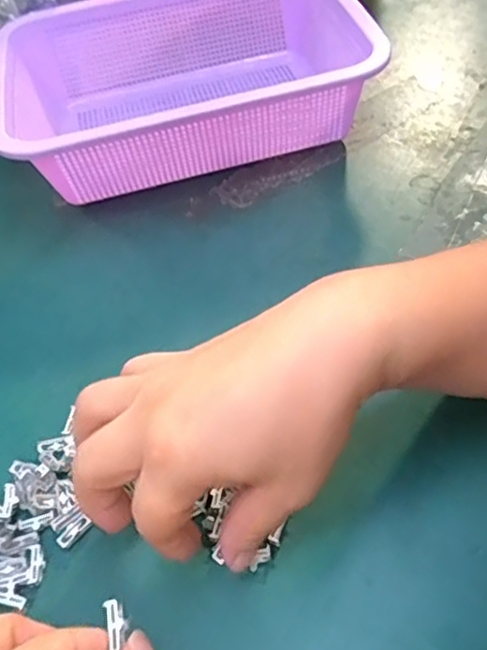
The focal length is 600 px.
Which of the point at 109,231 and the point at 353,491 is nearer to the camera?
the point at 353,491

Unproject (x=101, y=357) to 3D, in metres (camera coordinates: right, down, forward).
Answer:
(-0.082, 0.018, 0.353)

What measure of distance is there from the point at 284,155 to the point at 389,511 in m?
0.27

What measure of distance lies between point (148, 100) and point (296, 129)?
163mm

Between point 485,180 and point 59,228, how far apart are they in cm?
29.5

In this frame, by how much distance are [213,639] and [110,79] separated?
43.0 centimetres

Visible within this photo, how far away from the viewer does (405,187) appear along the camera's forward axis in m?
0.40

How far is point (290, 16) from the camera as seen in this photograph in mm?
483

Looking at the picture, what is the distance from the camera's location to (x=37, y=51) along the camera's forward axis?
46.7 centimetres

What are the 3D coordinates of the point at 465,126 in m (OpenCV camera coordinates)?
(0.166, -0.148, 0.429)

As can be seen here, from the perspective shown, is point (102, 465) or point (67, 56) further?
point (67, 56)

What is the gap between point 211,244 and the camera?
39.1 cm

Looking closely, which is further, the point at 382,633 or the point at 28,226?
the point at 28,226

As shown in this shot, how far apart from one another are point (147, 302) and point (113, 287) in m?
0.03

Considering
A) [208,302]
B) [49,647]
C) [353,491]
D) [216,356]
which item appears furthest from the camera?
[208,302]

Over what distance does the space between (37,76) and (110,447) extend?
13.88 inches

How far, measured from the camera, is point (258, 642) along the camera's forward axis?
0.25 metres

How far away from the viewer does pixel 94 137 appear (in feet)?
1.20

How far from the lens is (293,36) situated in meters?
0.49

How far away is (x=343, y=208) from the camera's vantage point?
1.306 ft

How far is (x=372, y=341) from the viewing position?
208 millimetres

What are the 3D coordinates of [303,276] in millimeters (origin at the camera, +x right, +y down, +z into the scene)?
(38, -30, 368)

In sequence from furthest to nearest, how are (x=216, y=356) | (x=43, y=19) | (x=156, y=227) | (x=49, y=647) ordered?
(x=43, y=19), (x=156, y=227), (x=216, y=356), (x=49, y=647)
